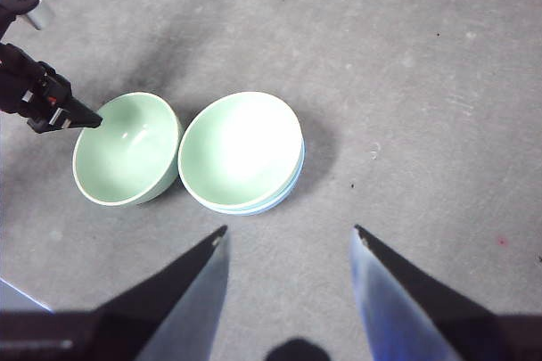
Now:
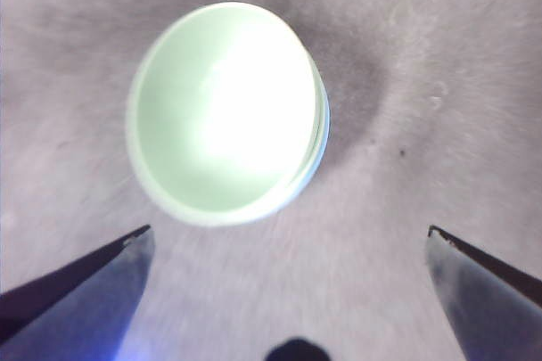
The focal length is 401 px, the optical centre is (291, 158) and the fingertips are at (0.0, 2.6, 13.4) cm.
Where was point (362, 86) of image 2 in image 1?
[326, 144]
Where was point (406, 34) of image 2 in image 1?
[354, 113]
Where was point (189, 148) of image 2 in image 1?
[210, 172]
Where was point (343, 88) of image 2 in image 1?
[313, 145]
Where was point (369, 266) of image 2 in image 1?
[329, 261]
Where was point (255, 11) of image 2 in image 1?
[269, 96]
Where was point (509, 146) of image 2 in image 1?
[420, 181]
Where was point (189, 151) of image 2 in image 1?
[210, 174]
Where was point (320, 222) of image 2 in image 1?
[296, 232]
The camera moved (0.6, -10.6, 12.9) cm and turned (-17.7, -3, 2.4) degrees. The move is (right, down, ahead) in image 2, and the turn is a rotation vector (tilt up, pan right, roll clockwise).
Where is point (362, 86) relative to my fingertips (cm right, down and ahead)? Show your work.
Same point in image 1: (326, 144)
Lens distortion: small
Without the rotation = (326, 144) rotated by (17.7, 3, -2.4) degrees = (347, 12)
Parallax in y = 12 - 86 = -74 px
Pixels from centre = 12 - 158 = -146 px
Depth = (focal length × move down - pixels from centre × move ahead) / parallax = (401 × (-10.6) - (-146) × 12.9) / (-74) = (-4250.6 - (-1883.4)) / (-74) = -2367.2 / (-74) = 32.0 cm
Right of the camera = (x - centre x) × depth / focal length = (362 - 291) × 32.0 / 401 = 5.7 cm
Down from the camera = (y - centre y) × depth / focal length = (86 - 158) × 32.0 / 401 = -5.7 cm
From the fingertips = (right, down, depth) - fingertips = (5.7, -5.7, 32.0) - (0.0, 2.6, 13.4) = (5.7, -8.3, 18.6) cm
Between the fingers? no
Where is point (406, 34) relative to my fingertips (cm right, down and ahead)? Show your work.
Same point in image 1: (354, 113)
Lens distortion: small
Without the rotation = (354, 113) rotated by (17.7, 3, -2.4) degrees = (378, -26)
Parallax in y = -26 - 34 = -60 px
Pixels from centre = -26 - 158 = -184 px
Depth = (focal length × move down - pixels from centre × move ahead) / parallax = (401 × (-10.6) - (-184) × 12.9) / (-60) = (-4250.6 - (-2373.6)) / (-60) = -1877 / (-60) = 31.3 cm
Right of the camera = (x - centre x) × depth / focal length = (406 - 291) × 31.3 / 401 = 9.0 cm
Down from the camera = (y - centre y) × depth / focal length = (34 - 158) × 31.3 / 401 = -9.7 cm
From the fingertips = (right, down, depth) - fingertips = (9.0, -9.7, 31.3) - (0.0, 2.6, 13.4) = (9.0, -12.3, 17.9) cm
Between the fingers? no
